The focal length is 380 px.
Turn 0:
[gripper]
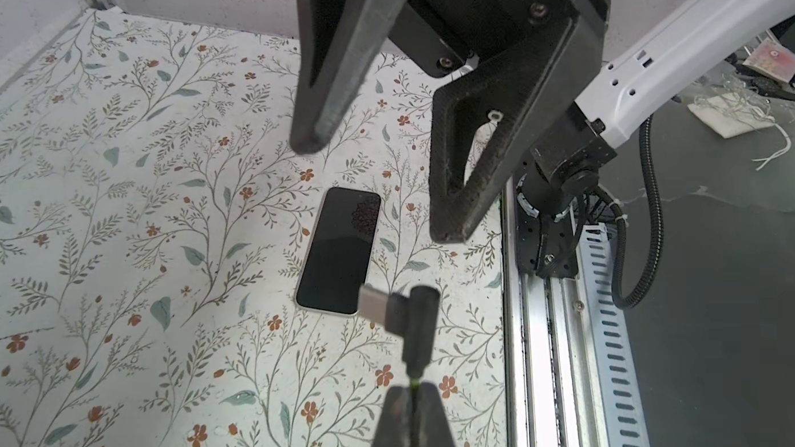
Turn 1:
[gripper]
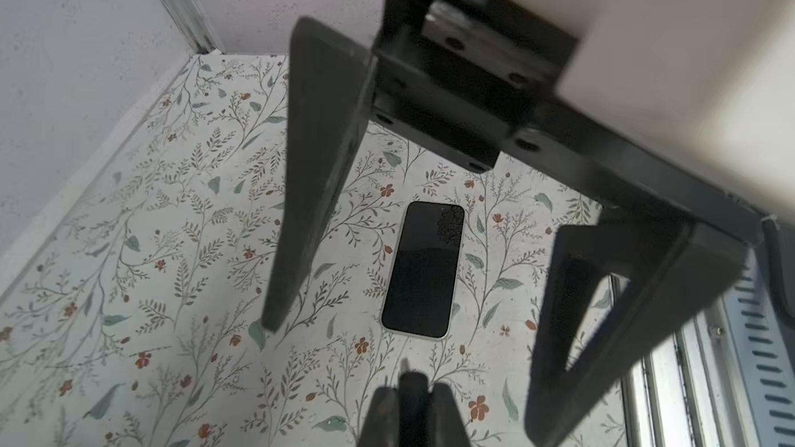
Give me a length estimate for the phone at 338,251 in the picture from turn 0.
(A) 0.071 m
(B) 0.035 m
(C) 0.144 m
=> (C)
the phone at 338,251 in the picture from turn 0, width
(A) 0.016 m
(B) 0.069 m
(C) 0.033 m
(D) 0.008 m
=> (B)
